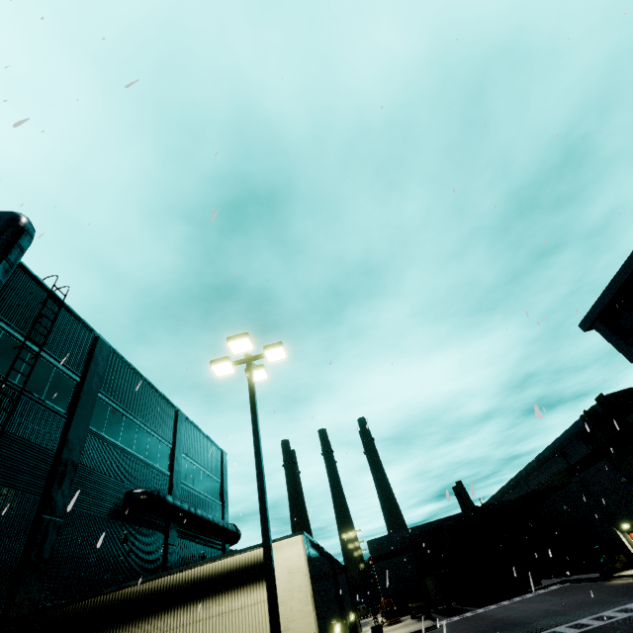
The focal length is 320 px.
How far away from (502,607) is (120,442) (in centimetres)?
3947

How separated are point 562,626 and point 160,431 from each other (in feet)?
83.5

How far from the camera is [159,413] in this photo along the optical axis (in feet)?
62.0

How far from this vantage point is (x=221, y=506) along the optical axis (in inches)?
943

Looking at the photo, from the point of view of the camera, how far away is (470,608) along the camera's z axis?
3850 cm

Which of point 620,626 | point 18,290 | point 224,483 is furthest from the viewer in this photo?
point 224,483

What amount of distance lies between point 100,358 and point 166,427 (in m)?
6.71

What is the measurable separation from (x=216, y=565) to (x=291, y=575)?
7.12ft

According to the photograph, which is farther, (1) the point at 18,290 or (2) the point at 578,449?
(2) the point at 578,449

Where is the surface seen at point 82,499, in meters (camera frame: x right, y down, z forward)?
(-8.78, 6.89, 11.88)

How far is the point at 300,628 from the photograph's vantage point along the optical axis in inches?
291

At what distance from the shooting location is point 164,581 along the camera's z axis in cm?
855

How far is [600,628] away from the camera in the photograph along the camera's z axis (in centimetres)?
1546

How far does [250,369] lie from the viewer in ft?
33.3

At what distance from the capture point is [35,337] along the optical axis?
38.5 feet

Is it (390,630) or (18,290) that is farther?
(390,630)

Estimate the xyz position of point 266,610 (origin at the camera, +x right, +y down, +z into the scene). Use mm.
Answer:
(-1239, 7299, 7852)

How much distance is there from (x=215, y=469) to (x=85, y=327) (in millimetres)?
15592

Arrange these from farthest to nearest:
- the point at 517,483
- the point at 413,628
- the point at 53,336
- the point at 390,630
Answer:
the point at 517,483 → the point at 390,630 → the point at 413,628 → the point at 53,336

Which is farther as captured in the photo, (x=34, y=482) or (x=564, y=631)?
(x=564, y=631)

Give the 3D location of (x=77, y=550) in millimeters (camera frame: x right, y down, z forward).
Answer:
(-8390, 8216, 11117)

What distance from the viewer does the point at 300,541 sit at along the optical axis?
8.49 m

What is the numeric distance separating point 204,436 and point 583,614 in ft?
87.8
